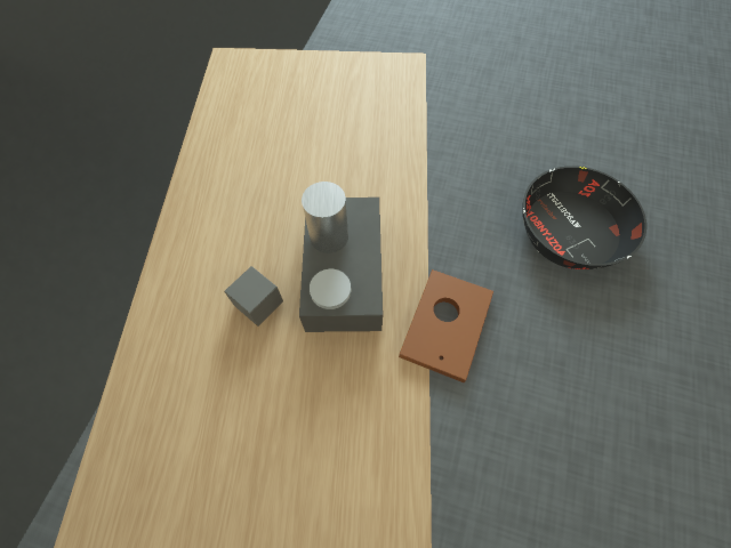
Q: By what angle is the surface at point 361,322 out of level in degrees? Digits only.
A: 90
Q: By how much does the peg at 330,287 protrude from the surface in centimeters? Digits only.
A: 0.6
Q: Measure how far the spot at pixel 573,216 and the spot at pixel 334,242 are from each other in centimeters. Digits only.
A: 25.4
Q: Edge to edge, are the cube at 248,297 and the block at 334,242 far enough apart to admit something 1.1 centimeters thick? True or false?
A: true
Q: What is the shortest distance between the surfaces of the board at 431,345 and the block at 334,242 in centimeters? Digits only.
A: 2.3
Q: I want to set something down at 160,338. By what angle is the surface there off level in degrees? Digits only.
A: 0
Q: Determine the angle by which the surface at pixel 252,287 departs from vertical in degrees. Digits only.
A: 90
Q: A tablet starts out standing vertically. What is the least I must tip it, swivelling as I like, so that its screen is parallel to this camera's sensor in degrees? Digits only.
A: 63
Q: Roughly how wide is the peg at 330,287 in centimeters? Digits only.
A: 3.5
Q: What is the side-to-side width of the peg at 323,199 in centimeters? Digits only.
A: 3.5
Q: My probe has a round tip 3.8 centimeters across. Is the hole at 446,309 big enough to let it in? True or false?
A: false
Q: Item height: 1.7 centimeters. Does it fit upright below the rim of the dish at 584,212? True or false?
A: true
